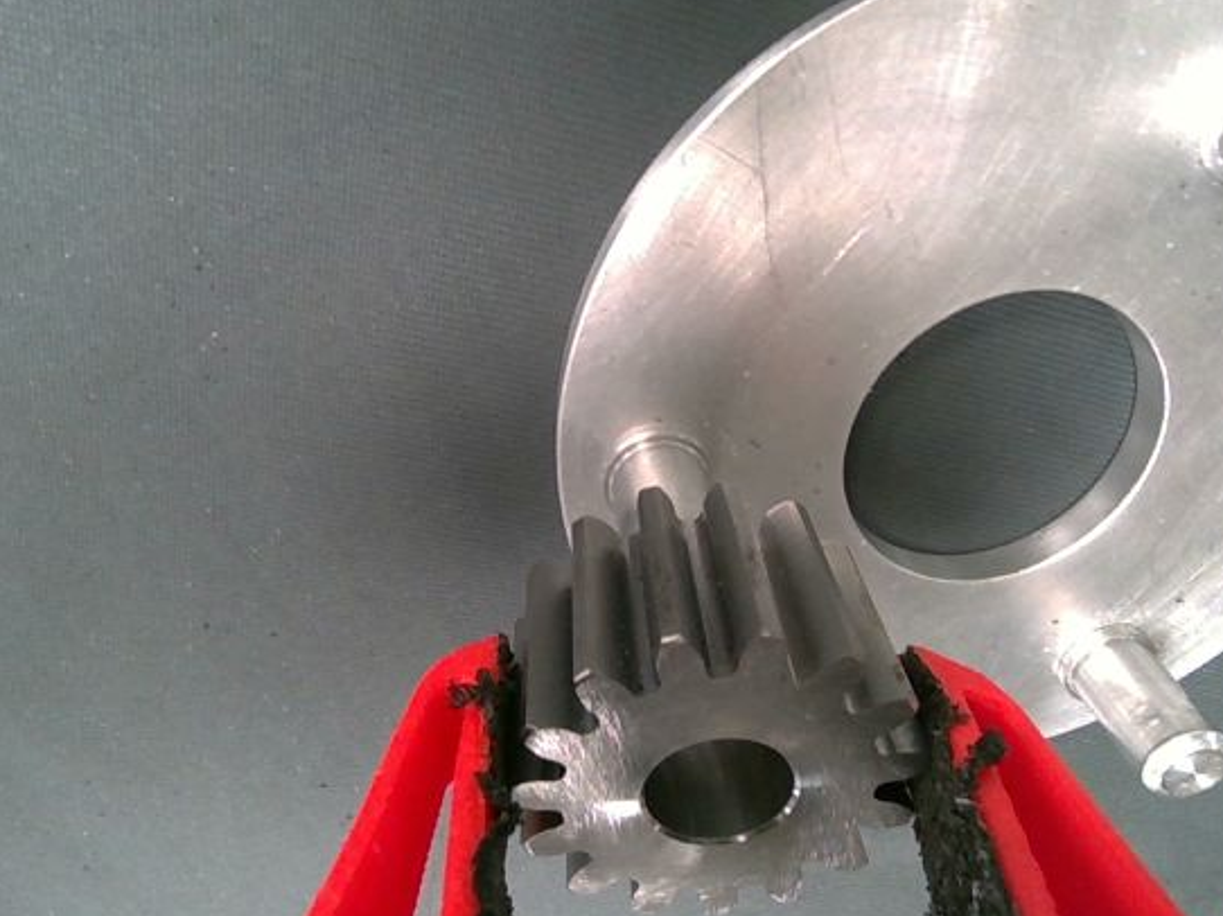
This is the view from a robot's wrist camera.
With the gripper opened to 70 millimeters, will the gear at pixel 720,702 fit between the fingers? Yep
